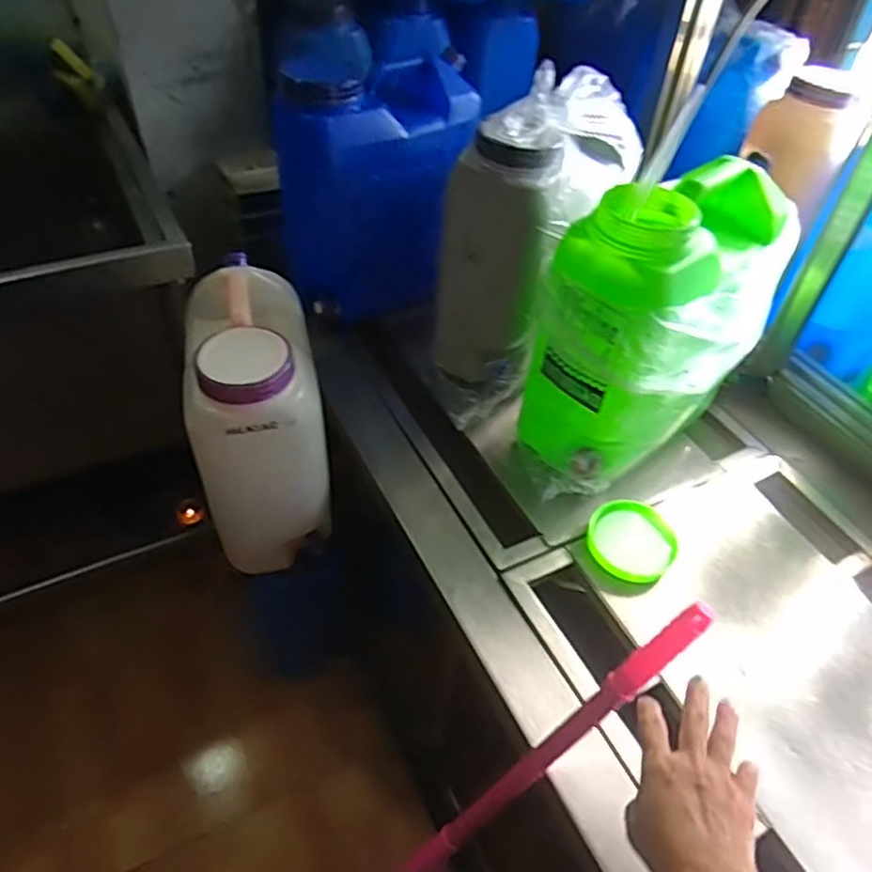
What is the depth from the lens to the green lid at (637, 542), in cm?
93.0
